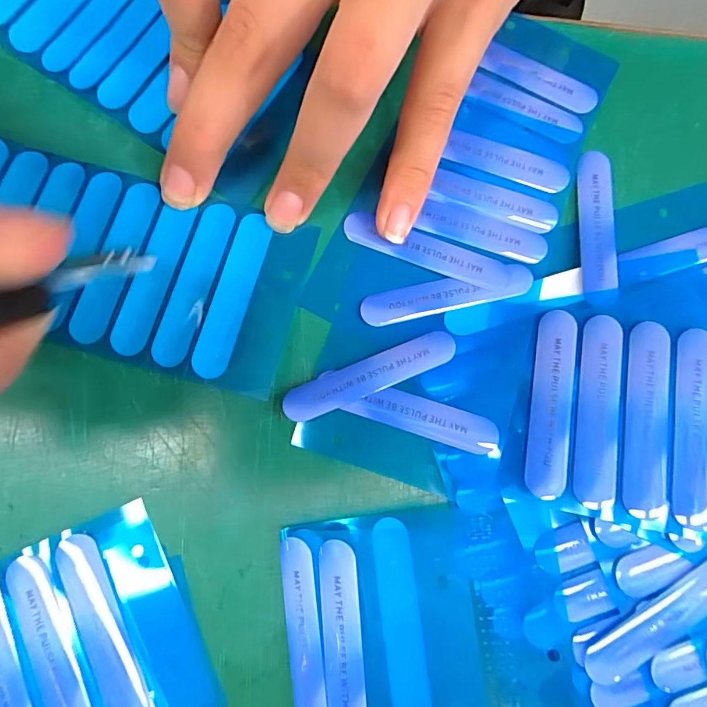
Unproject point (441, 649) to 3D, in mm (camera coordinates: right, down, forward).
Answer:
(24, 79, 121)

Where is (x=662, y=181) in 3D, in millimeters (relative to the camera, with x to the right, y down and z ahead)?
(98, -54, 143)

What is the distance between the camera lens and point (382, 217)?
0.133 metres

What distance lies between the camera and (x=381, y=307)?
13.4 centimetres

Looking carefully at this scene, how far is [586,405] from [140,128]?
15.6 cm

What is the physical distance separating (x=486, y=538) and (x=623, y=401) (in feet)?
0.170

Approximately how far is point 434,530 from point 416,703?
44 millimetres

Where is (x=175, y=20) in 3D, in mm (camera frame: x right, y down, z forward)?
(-48, -90, 122)

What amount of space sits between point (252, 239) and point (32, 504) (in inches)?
3.83

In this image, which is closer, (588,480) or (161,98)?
(588,480)

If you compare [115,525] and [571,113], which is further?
[571,113]

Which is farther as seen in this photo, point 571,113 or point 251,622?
point 571,113

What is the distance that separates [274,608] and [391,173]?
4.98 inches

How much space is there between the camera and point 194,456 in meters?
0.130

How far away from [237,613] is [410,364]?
83 mm

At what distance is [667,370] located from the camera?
121 mm

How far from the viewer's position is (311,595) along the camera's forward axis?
0.379 feet

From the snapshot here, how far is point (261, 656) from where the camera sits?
0.401ft

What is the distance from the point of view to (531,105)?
0.145 meters

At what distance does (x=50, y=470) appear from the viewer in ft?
0.416

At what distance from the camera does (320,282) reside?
0.137 m
